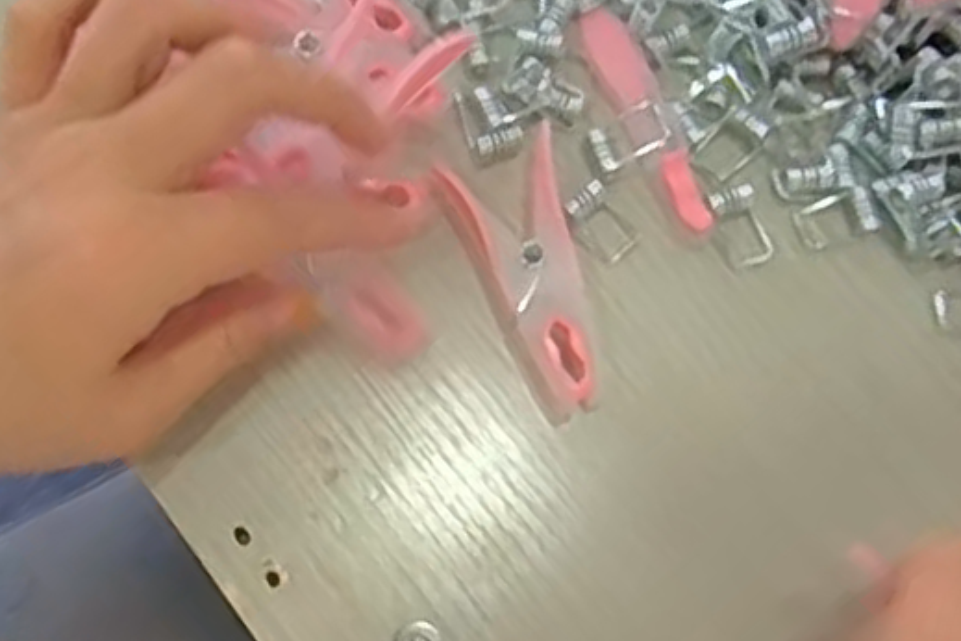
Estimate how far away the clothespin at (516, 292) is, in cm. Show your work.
Edges: (452, 167), (551, 420)
Real size ≈ 7.5 cm
Size in pixels = sqrt((551 - 452)^2 + (420 - 167)^2) = 272 px
Focal length ≈ 1130 px
Distance from the camera = focal length * real size / size in pixels = 1130 * 7.5 / 272 = 31.2 cm
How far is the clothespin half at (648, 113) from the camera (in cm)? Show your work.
Edges: (586, 12), (713, 229)
Real size ≈ 7.3 cm
Size in pixels = sqrt((713 - 586)^2 + (229 - 12)^2) = 251 px
Distance from the camera = focal length * real size / size in pixels = 1130 * 7.3 / 251 = 32.9 cm
